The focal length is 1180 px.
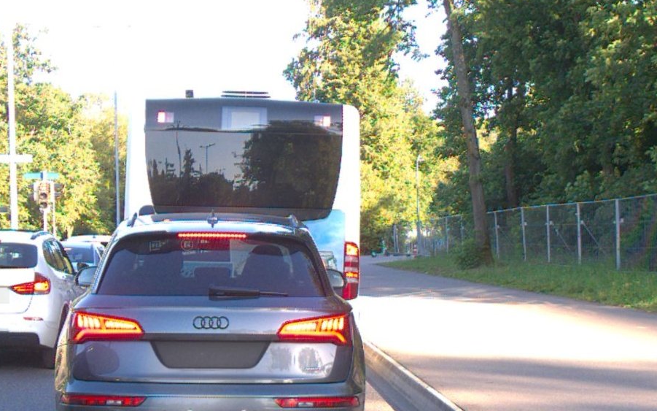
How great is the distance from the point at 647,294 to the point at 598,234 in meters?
18.9

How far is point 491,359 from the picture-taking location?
12.9 meters

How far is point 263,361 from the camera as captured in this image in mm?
6392

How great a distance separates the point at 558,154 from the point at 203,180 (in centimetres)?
2904

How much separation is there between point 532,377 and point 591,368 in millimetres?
991

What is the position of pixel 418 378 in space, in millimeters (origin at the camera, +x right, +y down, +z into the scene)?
(867, 1599, 11476)

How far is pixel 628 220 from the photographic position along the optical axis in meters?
32.8

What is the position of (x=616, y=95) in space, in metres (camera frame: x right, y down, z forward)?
(8.10, -2.94, 33.97)

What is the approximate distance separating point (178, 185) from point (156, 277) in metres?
5.80

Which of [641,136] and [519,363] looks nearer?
[519,363]

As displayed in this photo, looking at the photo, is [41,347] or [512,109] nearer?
[41,347]

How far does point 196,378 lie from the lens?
649cm

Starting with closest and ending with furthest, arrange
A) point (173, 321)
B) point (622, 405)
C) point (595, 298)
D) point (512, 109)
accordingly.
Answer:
point (173, 321) < point (622, 405) < point (595, 298) < point (512, 109)

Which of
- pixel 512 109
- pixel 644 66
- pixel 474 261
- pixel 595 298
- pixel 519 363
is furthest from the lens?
pixel 512 109

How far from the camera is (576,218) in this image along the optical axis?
3657 cm

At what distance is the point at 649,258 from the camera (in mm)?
30061

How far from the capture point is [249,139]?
12365 mm

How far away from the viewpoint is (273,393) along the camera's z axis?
646 centimetres

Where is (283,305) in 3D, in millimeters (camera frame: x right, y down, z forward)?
(-255, 536, 6598)

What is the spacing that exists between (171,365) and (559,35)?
35561 mm

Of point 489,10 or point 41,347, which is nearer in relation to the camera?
point 41,347

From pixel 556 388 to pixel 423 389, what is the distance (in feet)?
4.18

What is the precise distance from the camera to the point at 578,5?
36.4 meters
